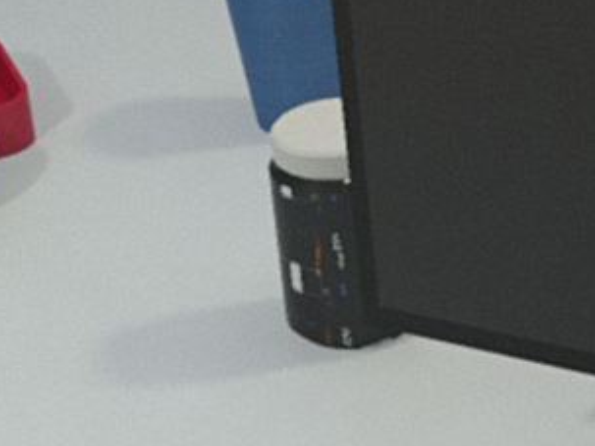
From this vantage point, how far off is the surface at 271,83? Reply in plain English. In camera coordinates, the surface at 271,83 has a depth of 1.47 meters.
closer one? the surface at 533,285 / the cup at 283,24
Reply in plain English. For the surface at 533,285 versus the cup at 283,24, closer to the camera is the surface at 533,285.
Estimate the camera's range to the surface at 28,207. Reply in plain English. Relative to the camera, the surface at 28,207 sits at a depth of 1.44 meters.
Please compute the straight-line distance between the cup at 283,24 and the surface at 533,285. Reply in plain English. The actual distance between the cup at 283,24 and the surface at 533,285 is close to 0.44 meters.
